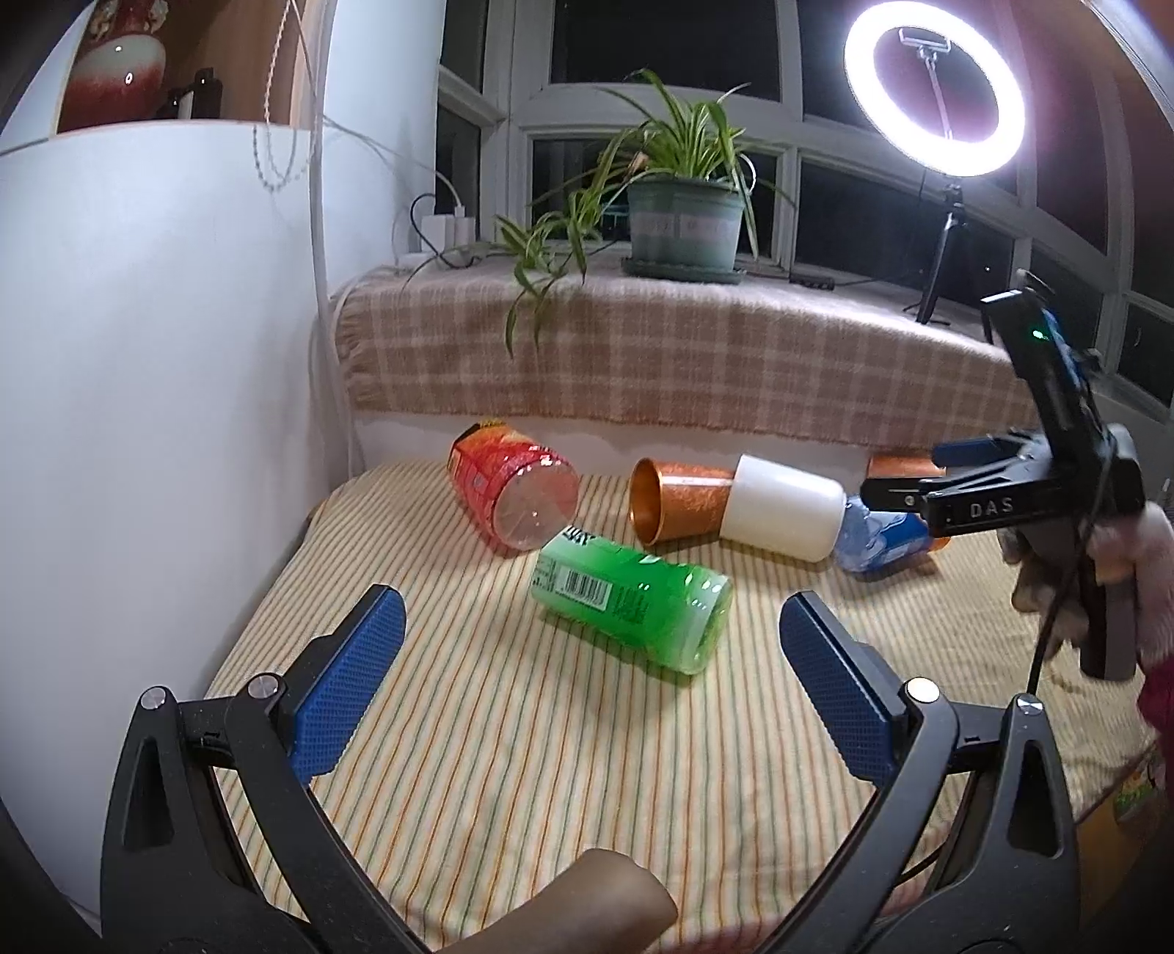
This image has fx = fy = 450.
Looking at this image, is the copper cup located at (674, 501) too wide for a gripper whose fingers open to 0.1m? -> No.
With respect to the copper cup, does the potted plant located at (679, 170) appear down or up in the frame? -> up
Destination is the striped yellow cloth located at (511, 743). Moving the potted plant there: closer to the camera or farther from the camera? -> closer
Hey, in this wrist-cam shot, is the potted plant down or up from the striped yellow cloth located at (511, 743)? -> up
Measured from the camera, is the striped yellow cloth located at (511, 743) farther or closer than the copper cup? -> closer
